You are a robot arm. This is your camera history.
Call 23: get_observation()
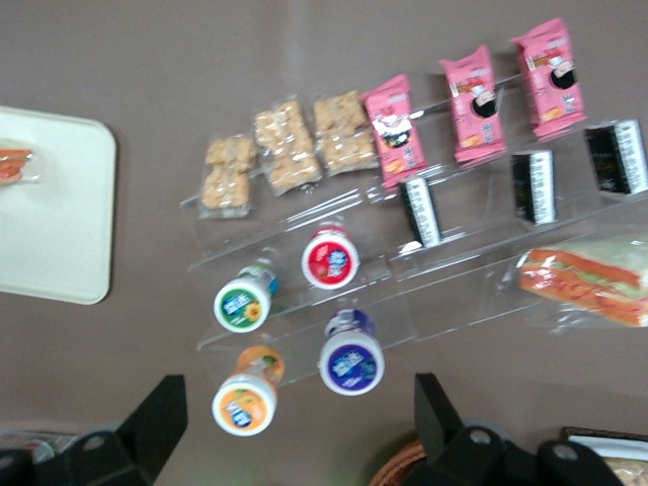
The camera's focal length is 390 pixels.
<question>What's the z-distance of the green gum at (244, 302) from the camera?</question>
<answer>Approx. 40.3 cm</answer>
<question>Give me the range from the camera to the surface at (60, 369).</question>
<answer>Approx. 60.9 cm</answer>
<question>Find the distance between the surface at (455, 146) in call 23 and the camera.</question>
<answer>Approx. 52.6 cm</answer>
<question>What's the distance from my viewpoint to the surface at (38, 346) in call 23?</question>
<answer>Approx. 60.4 cm</answer>
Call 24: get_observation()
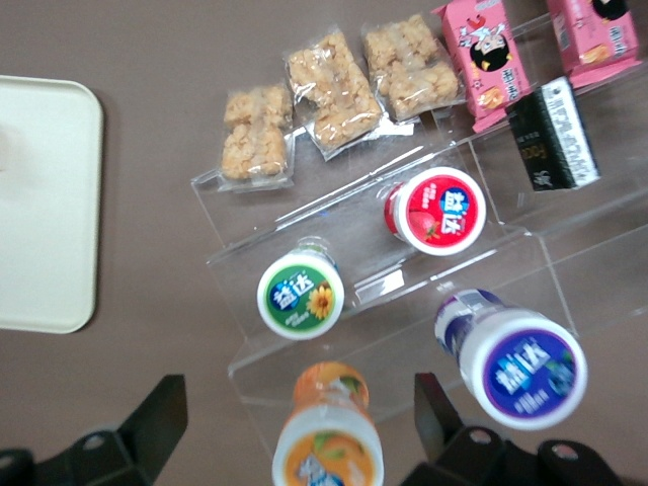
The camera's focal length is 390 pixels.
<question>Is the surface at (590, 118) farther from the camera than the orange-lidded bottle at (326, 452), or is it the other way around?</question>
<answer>The surface at (590, 118)</answer>
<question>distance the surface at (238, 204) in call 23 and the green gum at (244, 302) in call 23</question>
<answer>Approx. 14.7 cm</answer>
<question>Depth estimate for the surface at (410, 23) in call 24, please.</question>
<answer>Approx. 37.7 cm</answer>
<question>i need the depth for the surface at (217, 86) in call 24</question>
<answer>Approx. 40.8 cm</answer>
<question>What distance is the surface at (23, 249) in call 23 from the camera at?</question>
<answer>Approx. 57.5 cm</answer>
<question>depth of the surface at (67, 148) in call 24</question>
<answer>Approx. 41.4 cm</answer>
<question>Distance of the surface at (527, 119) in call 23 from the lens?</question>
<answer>Approx. 51.3 cm</answer>
